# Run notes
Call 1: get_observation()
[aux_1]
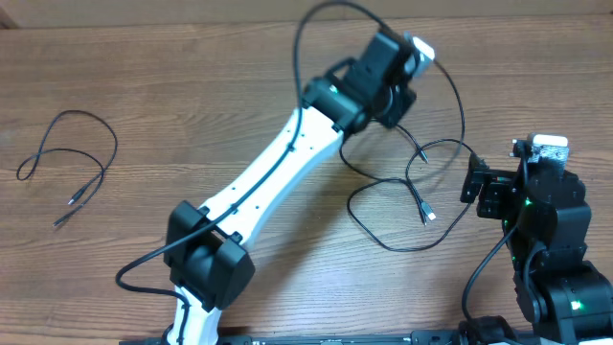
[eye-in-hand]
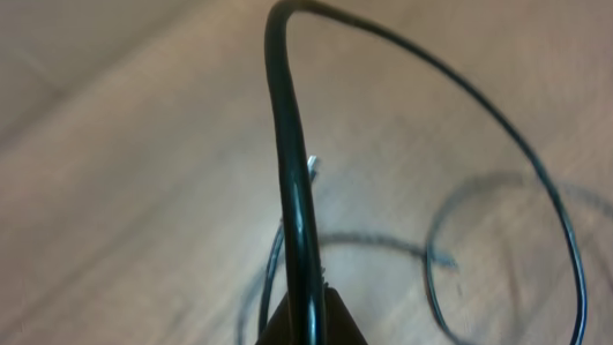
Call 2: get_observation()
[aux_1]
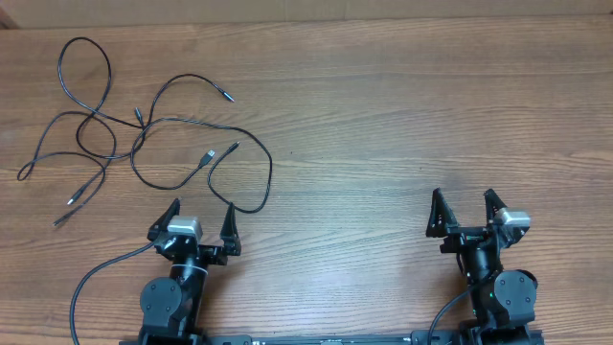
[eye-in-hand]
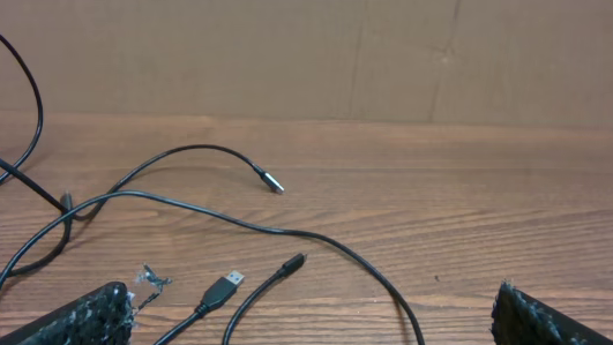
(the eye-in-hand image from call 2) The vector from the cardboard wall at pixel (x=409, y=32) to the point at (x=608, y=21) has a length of 338 millimetres.
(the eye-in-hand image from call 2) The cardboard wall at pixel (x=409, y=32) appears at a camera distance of 580 millimetres.
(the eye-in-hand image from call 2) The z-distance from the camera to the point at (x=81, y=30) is 537 millimetres.
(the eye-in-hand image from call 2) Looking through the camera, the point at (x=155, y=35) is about 549 millimetres away.
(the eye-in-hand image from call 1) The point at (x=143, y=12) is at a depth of 394 millimetres.
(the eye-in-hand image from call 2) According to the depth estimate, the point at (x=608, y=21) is 595 millimetres from the camera.
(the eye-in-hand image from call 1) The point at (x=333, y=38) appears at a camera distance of 405 millimetres.
